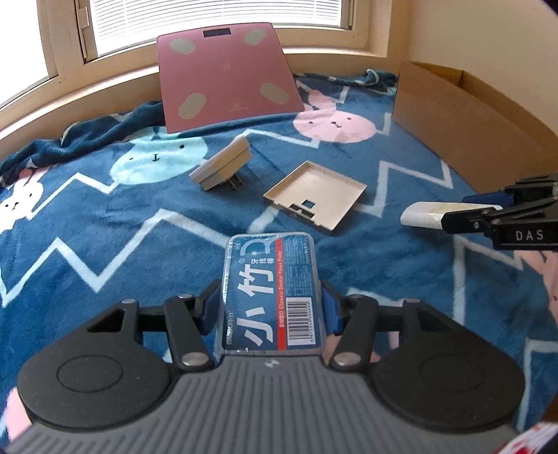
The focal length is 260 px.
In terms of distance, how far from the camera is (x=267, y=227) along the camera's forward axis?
258 mm

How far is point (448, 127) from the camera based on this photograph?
0.322 metres

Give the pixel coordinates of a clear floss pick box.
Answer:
(272,289)

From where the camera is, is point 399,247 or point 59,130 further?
point 59,130

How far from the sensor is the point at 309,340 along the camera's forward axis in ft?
0.361

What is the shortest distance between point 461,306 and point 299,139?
316 millimetres

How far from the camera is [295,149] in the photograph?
1.186 feet

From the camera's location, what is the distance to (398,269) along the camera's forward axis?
219 mm

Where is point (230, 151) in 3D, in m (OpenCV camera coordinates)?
(-0.044, -0.074, 0.268)

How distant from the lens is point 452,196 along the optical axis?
0.965ft

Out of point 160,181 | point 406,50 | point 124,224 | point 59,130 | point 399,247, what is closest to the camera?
point 399,247

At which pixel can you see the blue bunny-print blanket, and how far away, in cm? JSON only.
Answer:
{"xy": [105, 216], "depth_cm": 27.0}

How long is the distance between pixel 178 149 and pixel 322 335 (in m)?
0.347

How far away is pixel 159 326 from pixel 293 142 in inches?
13.25

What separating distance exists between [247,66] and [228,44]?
0.230 feet

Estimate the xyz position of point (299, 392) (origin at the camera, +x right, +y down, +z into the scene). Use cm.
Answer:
(0.6, 3.9, 4.9)

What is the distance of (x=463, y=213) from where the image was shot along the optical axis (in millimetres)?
162

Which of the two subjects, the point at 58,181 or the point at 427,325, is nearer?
the point at 427,325

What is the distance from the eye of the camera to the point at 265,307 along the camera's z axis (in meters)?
0.124
